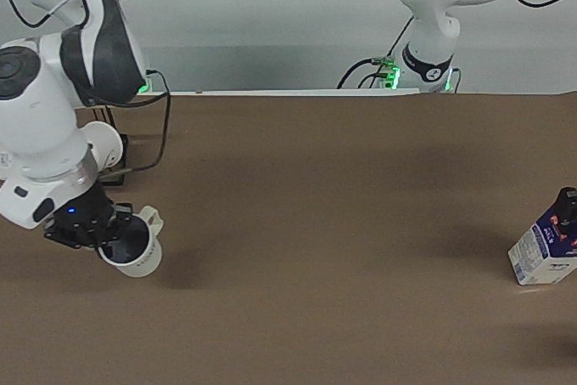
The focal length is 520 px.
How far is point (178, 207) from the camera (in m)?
1.051
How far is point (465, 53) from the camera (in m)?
1.974
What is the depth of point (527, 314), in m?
0.929
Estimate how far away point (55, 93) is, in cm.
56.9
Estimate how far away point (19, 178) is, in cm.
63.5
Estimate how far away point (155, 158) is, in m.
1.127
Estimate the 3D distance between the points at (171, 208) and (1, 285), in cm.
33.7
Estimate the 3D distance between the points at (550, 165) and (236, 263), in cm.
71.7
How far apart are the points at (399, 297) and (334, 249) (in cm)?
14.8
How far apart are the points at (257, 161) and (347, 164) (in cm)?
19.5
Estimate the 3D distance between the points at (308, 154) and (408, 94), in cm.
31.1
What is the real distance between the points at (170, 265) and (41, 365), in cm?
26.9
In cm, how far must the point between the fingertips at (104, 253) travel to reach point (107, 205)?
12.3
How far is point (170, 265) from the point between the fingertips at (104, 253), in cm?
17.3
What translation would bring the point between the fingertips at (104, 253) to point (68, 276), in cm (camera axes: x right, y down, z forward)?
-11.1, 5.8, 13.8
